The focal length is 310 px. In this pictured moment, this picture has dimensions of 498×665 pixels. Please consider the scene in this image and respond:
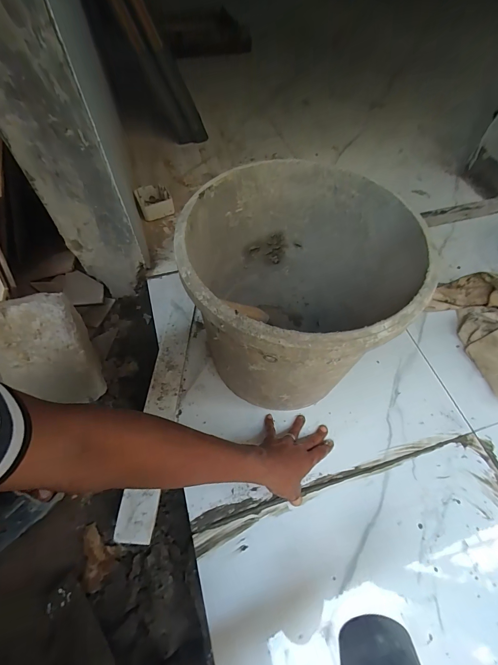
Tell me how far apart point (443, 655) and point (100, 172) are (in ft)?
2.664

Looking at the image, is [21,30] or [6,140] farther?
[6,140]

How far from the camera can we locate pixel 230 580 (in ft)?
1.398

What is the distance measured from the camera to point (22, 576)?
1.548ft

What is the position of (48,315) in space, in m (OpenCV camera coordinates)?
(-0.308, -0.028, 0.471)

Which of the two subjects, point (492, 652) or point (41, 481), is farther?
point (492, 652)

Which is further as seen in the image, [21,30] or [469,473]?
[469,473]

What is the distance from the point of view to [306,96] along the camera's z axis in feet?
3.858

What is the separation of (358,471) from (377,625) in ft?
0.810

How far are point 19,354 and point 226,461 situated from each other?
0.373 metres

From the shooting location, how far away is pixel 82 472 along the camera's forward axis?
0.262 meters

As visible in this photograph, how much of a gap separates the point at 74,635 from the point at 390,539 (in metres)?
0.461

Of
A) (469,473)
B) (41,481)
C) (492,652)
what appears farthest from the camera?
(469,473)

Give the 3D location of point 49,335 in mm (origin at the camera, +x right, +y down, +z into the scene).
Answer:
(-313, 3, 483)

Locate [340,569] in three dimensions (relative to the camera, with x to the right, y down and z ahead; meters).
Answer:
(0.128, 0.332, 0.433)

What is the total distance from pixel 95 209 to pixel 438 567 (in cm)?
76.0

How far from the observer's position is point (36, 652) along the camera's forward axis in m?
0.423

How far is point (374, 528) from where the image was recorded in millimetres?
460

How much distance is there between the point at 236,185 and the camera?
1.410 ft

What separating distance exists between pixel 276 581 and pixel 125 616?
21.7 cm

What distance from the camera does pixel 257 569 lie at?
435 mm

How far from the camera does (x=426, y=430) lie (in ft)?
1.761

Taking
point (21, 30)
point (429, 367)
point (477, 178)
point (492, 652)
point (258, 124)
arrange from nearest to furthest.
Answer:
point (21, 30) < point (492, 652) < point (429, 367) < point (477, 178) < point (258, 124)
